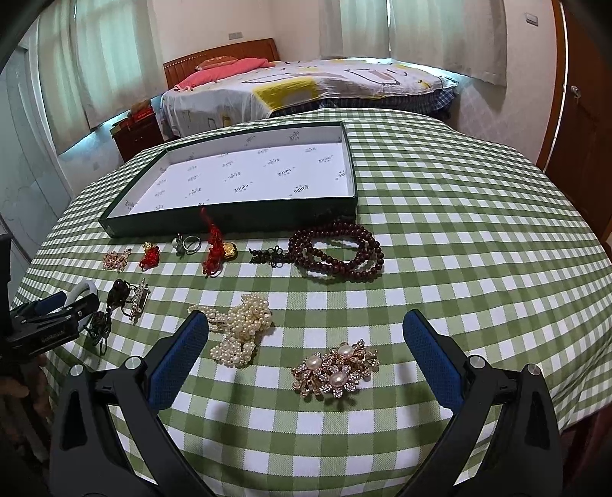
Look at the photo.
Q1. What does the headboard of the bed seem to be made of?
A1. Brown wood

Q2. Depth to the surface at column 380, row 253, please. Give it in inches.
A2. about 6.9 inches

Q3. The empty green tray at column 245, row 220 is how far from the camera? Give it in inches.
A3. about 8.4 inches

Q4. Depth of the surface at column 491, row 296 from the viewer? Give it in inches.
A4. about 5.8 inches

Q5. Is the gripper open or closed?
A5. The gripper is open, with its two fingers apart.

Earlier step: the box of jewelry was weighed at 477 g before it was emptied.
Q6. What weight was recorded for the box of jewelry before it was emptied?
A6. 477 g

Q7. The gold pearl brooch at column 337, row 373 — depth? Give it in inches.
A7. about 4.6 inches

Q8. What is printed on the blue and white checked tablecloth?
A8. The checked tablecloth is green and white, not blue and white.

